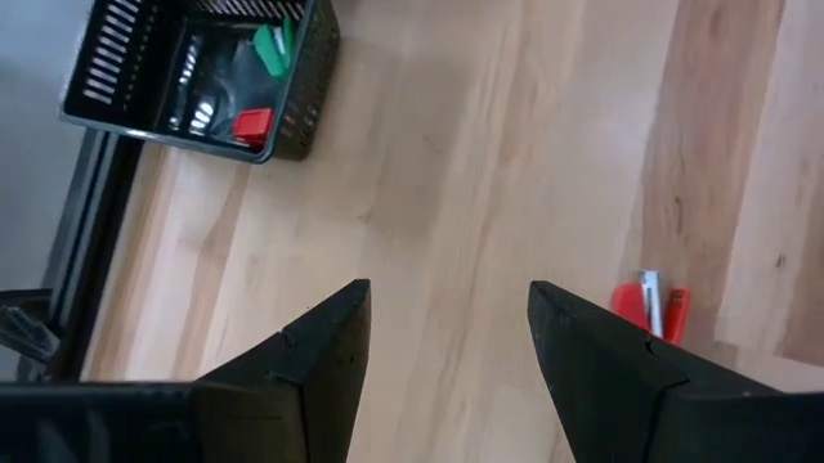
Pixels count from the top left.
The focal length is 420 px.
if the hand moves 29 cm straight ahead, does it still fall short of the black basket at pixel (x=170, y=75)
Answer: No
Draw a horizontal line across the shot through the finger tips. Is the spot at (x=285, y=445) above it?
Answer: No
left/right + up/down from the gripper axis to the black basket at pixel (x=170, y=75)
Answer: 18.2 cm left, then 6.2 cm up
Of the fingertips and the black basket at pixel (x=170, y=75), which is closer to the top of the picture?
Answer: The black basket at pixel (x=170, y=75)
